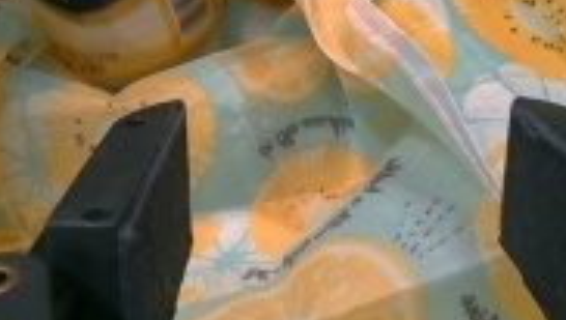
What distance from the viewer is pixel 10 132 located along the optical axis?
7.55 inches

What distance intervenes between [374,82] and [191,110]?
0.06 meters

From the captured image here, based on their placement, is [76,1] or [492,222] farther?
[76,1]

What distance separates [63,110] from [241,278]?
7.0cm

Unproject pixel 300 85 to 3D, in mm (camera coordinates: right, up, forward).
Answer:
(5, 23, 205)

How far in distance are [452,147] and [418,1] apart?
1.80 inches

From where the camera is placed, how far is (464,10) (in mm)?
177

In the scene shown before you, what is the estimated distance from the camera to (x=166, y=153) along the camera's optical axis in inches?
3.52

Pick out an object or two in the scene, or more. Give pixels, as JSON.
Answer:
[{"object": "bag", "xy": [334, 197]}]

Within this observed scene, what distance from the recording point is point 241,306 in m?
0.16

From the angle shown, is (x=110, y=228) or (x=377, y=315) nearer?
(x=110, y=228)

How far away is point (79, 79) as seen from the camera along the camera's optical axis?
21.8 centimetres

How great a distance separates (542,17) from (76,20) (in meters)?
0.14

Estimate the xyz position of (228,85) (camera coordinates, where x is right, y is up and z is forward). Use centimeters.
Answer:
(-1.6, 2.2, 19.9)

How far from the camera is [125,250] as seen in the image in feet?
0.23

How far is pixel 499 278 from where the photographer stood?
0.14 metres

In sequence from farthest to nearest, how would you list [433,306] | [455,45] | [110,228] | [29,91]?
[29,91], [455,45], [433,306], [110,228]

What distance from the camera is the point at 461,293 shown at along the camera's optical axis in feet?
0.47
